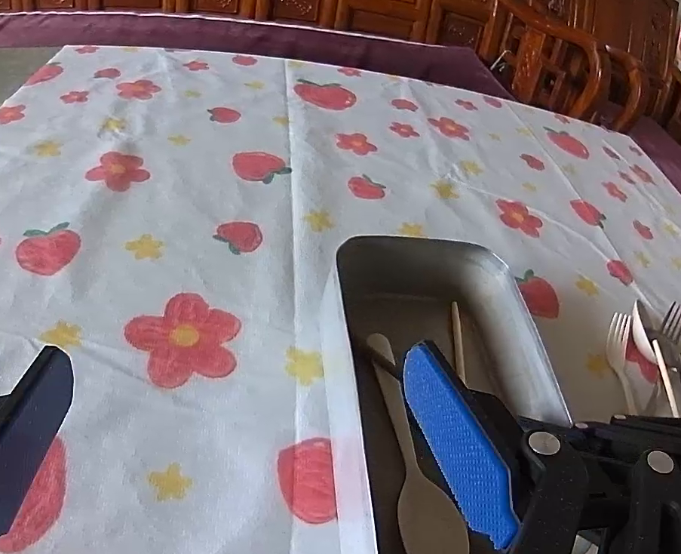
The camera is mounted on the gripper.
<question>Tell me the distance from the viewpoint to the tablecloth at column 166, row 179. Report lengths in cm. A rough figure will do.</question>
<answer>Along the camera's viewing axis, the tablecloth at column 166, row 179 is 36 cm out.</answer>
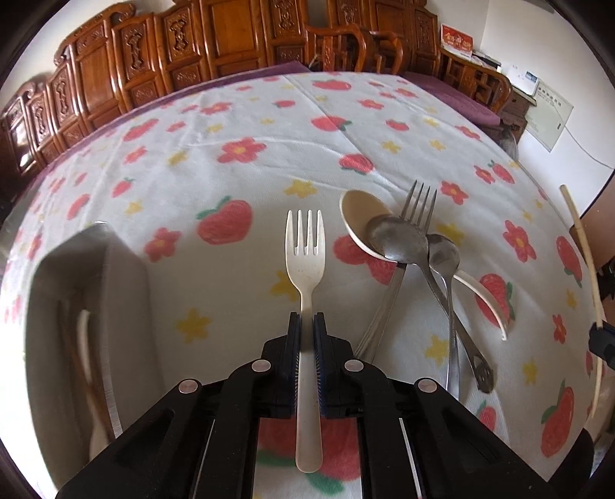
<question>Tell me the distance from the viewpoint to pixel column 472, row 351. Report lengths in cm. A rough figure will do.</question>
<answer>Along the camera's viewing axis, pixel column 472, row 351 is 13 cm out.</answer>
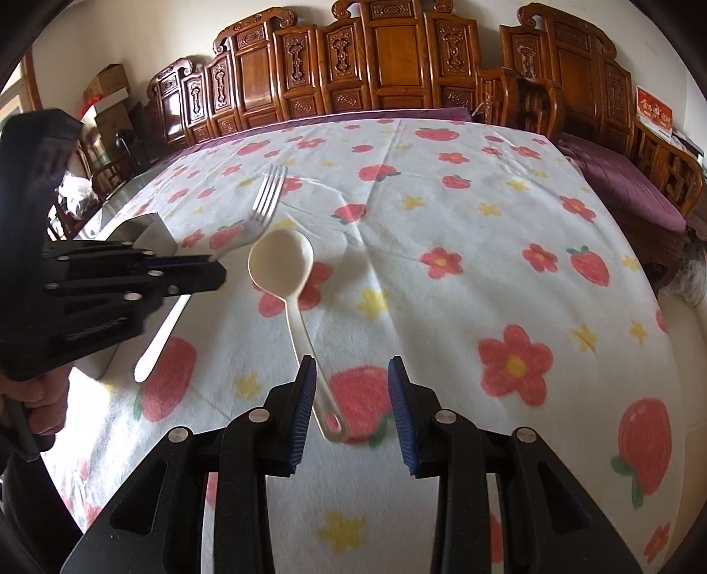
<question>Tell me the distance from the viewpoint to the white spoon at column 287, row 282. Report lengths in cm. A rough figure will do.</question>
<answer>Along the camera's viewing axis, the white spoon at column 287, row 282 is 21 cm out.</answer>
